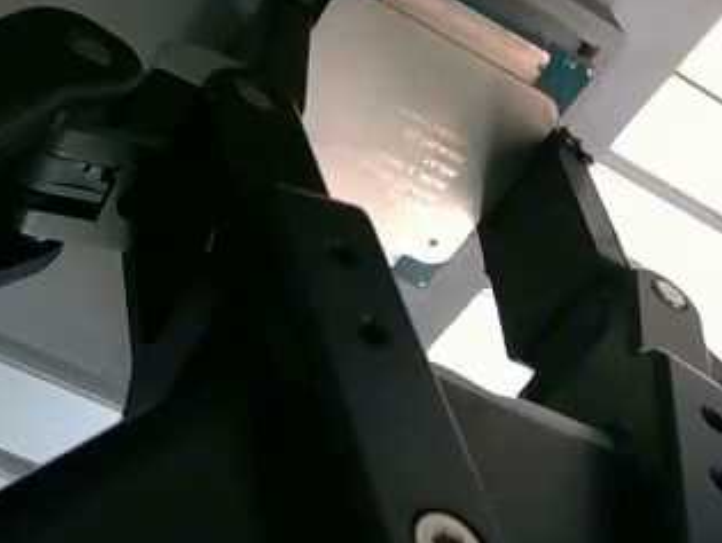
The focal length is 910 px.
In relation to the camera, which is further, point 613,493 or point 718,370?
point 718,370

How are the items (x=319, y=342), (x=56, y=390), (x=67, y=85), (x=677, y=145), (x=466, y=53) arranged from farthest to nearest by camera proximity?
1. (x=56, y=390)
2. (x=677, y=145)
3. (x=466, y=53)
4. (x=67, y=85)
5. (x=319, y=342)

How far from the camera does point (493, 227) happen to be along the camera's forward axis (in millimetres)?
152

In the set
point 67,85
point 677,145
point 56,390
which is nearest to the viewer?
point 67,85

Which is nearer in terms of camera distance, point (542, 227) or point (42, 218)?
point (42, 218)

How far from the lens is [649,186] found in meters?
0.195

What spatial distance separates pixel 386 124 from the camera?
141 millimetres

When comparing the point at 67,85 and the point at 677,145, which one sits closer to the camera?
the point at 67,85

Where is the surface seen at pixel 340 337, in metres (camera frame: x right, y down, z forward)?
(-0.002, 0.005, 0.077)

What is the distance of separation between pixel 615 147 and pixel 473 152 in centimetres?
5.6

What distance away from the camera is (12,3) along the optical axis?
0.163m

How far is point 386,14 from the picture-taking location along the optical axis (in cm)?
13.2

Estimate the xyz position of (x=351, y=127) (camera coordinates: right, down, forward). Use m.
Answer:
(-0.001, -0.023, 0.141)

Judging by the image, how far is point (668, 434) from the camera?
9.1 centimetres

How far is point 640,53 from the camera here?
0.168 metres

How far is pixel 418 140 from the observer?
144 millimetres

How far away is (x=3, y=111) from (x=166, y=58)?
34 mm

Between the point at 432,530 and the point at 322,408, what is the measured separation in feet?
0.040

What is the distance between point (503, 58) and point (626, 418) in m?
0.066

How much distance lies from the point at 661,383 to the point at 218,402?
4.8 centimetres

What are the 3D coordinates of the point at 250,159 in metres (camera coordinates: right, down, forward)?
(-0.012, -0.012, 0.098)

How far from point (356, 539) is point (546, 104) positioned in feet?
0.316

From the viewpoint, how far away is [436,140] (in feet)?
0.472
